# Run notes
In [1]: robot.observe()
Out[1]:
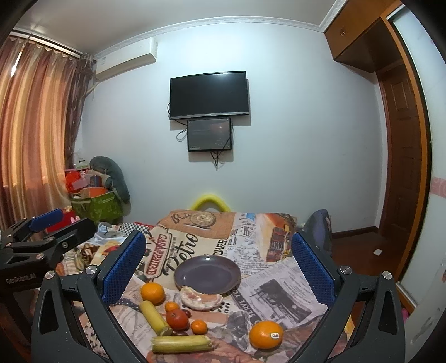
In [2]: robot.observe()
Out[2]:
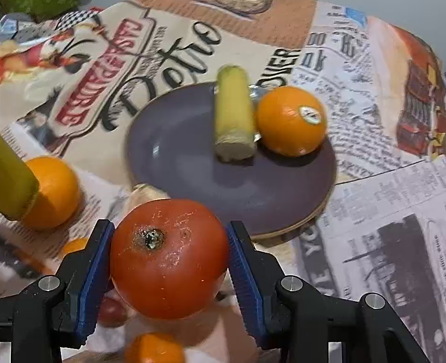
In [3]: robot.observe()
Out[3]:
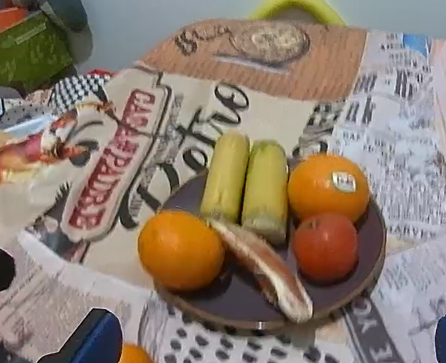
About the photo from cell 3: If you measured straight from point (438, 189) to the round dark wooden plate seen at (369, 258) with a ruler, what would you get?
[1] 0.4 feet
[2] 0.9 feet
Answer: [1] 0.4 feet
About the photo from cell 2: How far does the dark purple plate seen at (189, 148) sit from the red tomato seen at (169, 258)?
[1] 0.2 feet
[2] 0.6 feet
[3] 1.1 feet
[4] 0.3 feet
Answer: [2] 0.6 feet
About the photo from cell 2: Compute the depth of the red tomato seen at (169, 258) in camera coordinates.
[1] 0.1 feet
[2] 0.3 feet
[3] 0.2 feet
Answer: [2] 0.3 feet
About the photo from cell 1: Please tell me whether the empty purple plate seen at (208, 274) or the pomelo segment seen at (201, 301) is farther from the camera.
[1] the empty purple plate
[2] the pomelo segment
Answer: [1] the empty purple plate
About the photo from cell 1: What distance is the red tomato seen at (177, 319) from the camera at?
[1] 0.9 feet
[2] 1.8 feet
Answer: [1] 0.9 feet
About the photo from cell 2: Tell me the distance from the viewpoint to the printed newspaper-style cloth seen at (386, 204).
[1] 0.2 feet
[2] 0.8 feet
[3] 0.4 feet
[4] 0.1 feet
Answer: [2] 0.8 feet
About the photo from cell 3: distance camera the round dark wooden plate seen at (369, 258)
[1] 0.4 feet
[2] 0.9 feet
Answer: [2] 0.9 feet
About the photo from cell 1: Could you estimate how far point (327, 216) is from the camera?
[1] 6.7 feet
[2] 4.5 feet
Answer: [2] 4.5 feet
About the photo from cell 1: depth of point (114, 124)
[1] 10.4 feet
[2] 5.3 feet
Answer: [2] 5.3 feet
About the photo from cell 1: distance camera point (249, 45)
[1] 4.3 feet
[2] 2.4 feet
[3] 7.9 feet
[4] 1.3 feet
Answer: [1] 4.3 feet
